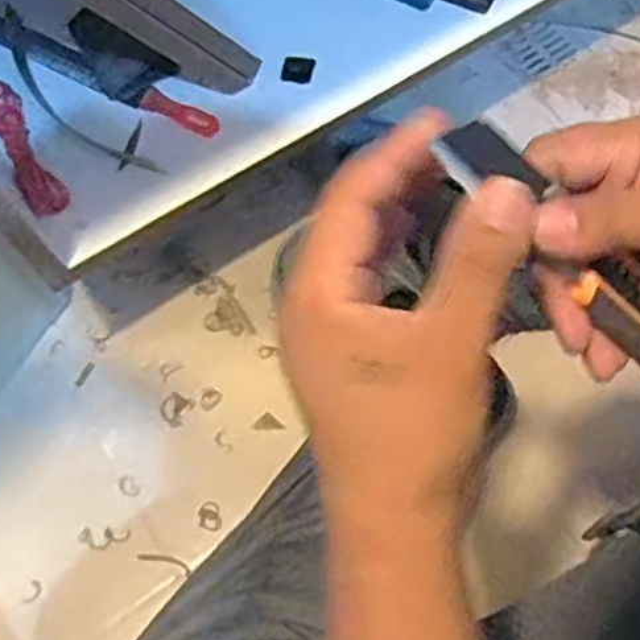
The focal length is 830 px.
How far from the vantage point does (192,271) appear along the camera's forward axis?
0.920 m

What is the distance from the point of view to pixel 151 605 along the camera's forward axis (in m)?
0.796

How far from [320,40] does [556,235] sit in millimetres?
577

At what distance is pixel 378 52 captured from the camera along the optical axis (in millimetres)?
809

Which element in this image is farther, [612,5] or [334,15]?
[612,5]

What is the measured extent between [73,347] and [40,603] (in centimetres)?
23.6

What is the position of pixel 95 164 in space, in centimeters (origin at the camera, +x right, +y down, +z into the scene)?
(-20.1, -14.4, 77.9)

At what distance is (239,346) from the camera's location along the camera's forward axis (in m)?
0.882

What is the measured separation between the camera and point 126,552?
2.694 feet

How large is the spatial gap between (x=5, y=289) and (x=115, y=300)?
108 millimetres

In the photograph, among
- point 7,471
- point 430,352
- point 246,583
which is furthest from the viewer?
point 7,471

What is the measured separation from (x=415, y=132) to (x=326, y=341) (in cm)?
8.5

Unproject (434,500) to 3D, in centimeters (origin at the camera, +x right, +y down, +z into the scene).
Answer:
(3.8, 5.8, 27.6)

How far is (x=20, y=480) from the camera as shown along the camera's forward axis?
2.818 ft

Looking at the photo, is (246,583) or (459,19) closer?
(246,583)

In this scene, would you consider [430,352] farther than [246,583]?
No

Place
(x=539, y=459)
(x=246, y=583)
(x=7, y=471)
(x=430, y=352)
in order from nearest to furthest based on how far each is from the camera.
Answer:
(x=430, y=352) → (x=246, y=583) → (x=539, y=459) → (x=7, y=471)

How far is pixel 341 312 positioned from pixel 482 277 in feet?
0.163

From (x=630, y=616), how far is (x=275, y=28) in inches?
24.75

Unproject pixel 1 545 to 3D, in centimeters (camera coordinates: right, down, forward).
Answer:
(-28.1, 19.8, 83.6)

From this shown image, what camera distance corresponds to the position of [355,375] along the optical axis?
27.3 centimetres

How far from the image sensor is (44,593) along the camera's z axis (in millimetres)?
815

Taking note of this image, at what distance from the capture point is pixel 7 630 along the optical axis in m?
0.801
